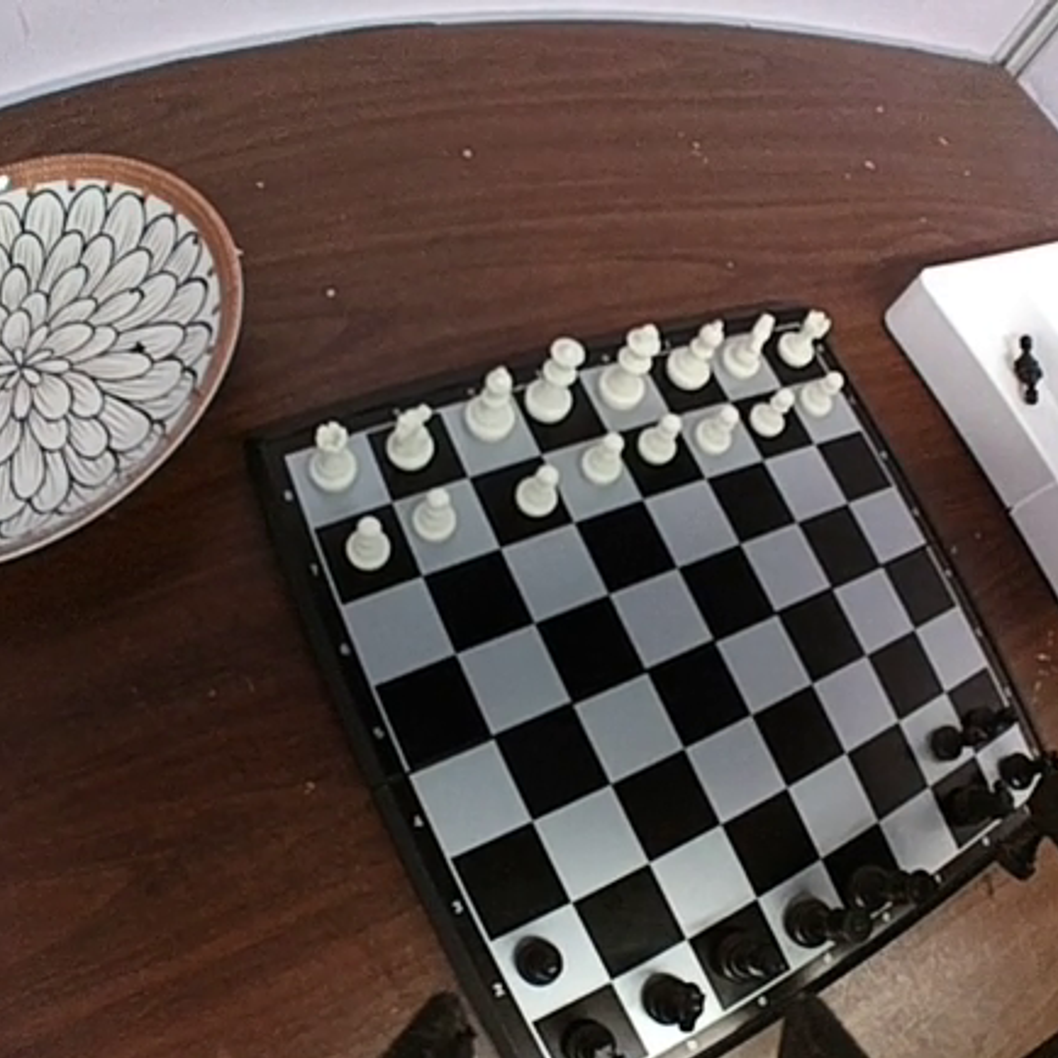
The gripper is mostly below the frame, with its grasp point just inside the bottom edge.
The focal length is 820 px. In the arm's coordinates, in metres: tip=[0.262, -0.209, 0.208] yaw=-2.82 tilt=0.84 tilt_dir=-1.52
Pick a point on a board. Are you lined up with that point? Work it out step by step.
Board: at (642, 713)
Spot straight below the gripper: (471, 959)
Gap right in the picture ≈ 0.058 m
Gap up in the picture ≈ 0.090 m
Picture right, in the arm's axes = (cos(yaw), sin(yaw)) = (cos(-2.82), sin(-2.82)) = (-0.949, -0.316)
Picture up, in the arm's axes = (-sin(yaw), cos(yaw)) = (0.316, -0.949)
Move = gap right × picture right + gap up × picture up = 0.058 × (-0.949, -0.316) + 0.090 × (0.316, -0.949) = (-0.027, -0.104) m
Target = tip + move = (0.262, -0.209) + (-0.027, -0.104) = (0.235, -0.313) m
Length of the move = √((-0.027)² + (-0.104)²) = 0.107 m
Lined up (within 0.02 m)? 0.107 ≥ 0.02, so no
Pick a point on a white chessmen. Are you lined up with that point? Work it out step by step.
White chessmen: at (691, 359)
Spot straight below the gripper: (471, 959)
Gap right in the picture ≈ 0.077 m
Gap up in the picture ≈ 0.247 m
Picture right, in the arm's axes = (cos(yaw), sin(yaw)) = (cos(-2.82), sin(-2.82)) = (-0.949, -0.316)
Picture up, in the arm's axes = (-sin(yaw), cos(yaw)) = (0.316, -0.949)
Move = gap right × picture right + gap up × picture up = 0.077 × (-0.949, -0.316) + 0.247 × (0.316, -0.949) = (0.005, -0.259) m
Target = tip + move = (0.262, -0.209) + (0.005, -0.259) = (0.267, -0.468) m
Length of the move = √(0.005² + (-0.259)²) = 0.259 m
Lined up (within 0.02 m)? 0.259 ≥ 0.02, so no
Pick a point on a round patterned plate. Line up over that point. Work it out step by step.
Round patterned plate: at (25, 342)
Spot straight below the gripper: (471, 959)
Gap right in the picture ≈ -0.218 m
Gap up in the picture ≈ 0.221 m
Picture right, in the arm's axes = (cos(yaw), sin(yaw)) = (cos(-2.82), sin(-2.82)) = (-0.949, -0.316)
Picture up, in the arm's axes = (-sin(yaw), cos(yaw)) = (0.316, -0.949)
Move = gap right × picture right + gap up × picture up = -0.218 × (-0.949, -0.316) + 0.221 × (0.316, -0.949) = (0.277, -0.141) m
Target = tip + move = (0.262, -0.209) + (0.277, -0.141) = (0.539, -0.350) m
Length of the move = √(0.277² + (-0.141)²) = 0.311 m
Lined up to begin with (within 0.02 m)? 0.311 ≥ 0.02, so no
